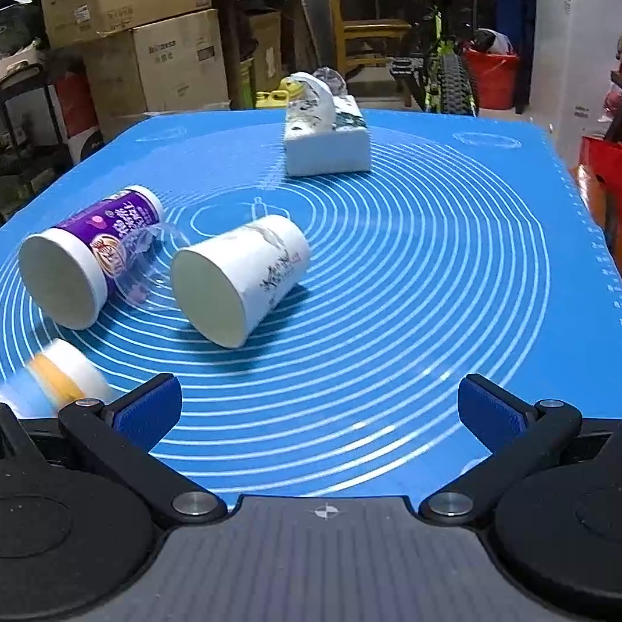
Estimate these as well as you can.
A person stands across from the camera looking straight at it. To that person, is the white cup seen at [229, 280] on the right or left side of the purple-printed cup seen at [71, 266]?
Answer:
left
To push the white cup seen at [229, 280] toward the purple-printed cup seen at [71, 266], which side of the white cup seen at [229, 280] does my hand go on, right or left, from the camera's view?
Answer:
right
